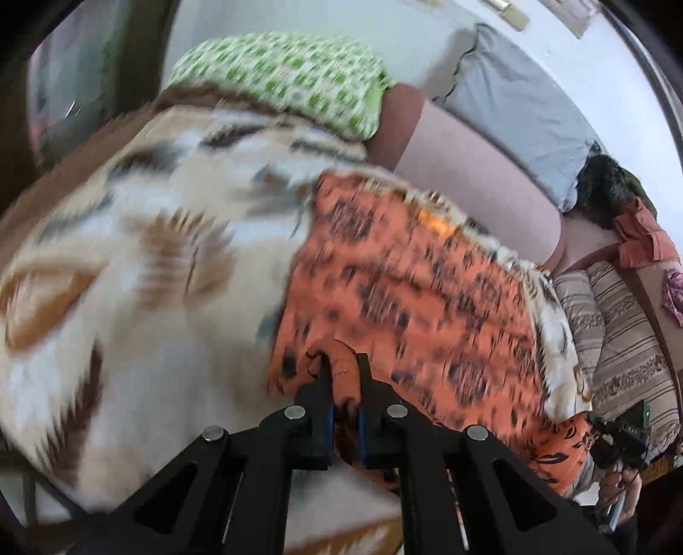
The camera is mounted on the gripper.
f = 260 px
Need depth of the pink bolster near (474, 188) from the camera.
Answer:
23.8 inches
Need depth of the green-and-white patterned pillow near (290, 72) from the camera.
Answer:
15.3 inches
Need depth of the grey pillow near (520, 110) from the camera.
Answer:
20.0 inches
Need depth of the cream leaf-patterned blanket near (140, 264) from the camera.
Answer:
8.3 inches
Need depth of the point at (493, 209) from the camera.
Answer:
24.9 inches
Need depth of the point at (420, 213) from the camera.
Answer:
19.0 inches
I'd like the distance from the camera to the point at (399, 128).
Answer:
21.4 inches
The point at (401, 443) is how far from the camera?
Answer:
2.5 inches
